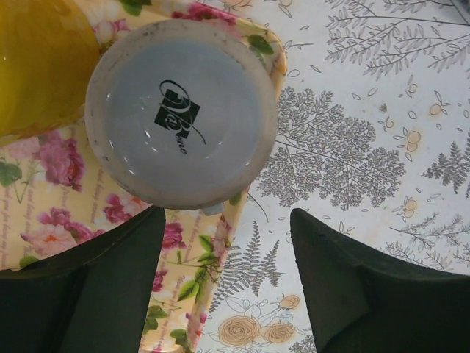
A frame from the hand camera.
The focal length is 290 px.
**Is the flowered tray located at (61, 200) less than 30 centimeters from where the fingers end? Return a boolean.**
true

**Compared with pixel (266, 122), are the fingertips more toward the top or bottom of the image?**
bottom

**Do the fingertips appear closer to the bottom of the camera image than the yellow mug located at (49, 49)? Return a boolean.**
true

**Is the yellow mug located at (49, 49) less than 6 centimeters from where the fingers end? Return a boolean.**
false

